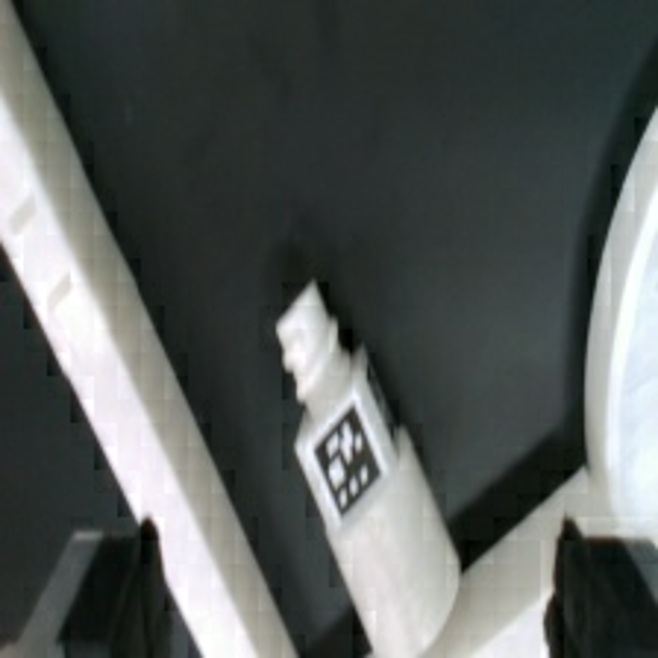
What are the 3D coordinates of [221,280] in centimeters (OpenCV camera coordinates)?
(-5.0, -1.1, 20.9)

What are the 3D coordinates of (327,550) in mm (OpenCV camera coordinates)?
(-3, 65, 235)

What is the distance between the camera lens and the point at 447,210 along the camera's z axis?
20.6 centimetres

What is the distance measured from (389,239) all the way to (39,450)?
0.173m

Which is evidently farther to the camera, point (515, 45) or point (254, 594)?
point (254, 594)

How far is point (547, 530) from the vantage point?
0.739 feet

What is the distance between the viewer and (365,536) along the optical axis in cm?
18.9

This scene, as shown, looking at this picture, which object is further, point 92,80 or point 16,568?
point 16,568

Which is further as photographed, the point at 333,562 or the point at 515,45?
the point at 333,562

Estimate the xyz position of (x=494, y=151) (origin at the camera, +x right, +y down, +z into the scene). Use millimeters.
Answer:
(70, -42, 202)

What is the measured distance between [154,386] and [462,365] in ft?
0.456

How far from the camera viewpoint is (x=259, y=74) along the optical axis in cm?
19.3

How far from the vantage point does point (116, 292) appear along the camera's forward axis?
0.635 feet

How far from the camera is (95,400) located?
186mm

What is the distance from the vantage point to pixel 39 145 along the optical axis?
17.8 cm

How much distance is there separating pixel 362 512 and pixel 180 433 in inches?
3.25

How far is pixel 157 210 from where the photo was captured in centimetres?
20.2

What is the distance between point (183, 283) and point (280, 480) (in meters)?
0.070

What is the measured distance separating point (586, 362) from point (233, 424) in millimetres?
168

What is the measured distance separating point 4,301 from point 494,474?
23.2cm

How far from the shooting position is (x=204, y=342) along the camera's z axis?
8.40 inches
